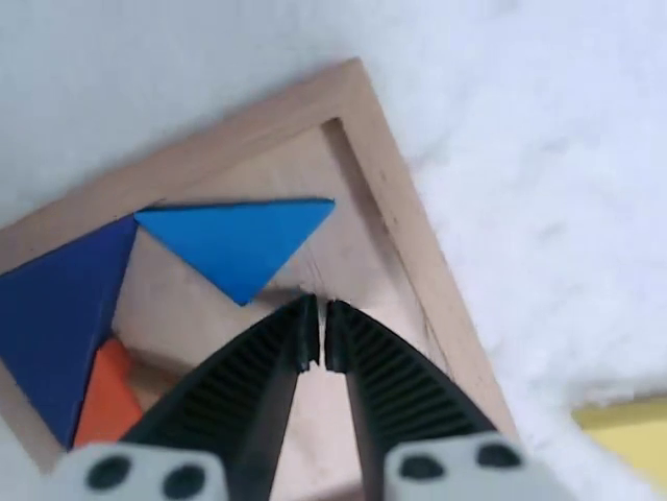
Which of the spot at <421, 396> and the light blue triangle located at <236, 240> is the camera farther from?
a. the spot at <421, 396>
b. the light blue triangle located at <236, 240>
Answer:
b
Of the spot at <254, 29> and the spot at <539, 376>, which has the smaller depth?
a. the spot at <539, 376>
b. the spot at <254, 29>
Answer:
b
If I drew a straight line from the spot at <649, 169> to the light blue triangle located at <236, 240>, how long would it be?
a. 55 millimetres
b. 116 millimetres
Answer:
b
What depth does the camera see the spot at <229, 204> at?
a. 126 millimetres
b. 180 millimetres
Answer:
a
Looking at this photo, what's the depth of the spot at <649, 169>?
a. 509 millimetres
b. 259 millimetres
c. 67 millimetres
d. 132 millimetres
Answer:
d
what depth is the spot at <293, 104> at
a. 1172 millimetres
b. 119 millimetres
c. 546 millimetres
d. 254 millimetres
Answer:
b
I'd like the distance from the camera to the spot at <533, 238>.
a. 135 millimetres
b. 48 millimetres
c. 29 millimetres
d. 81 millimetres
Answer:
a
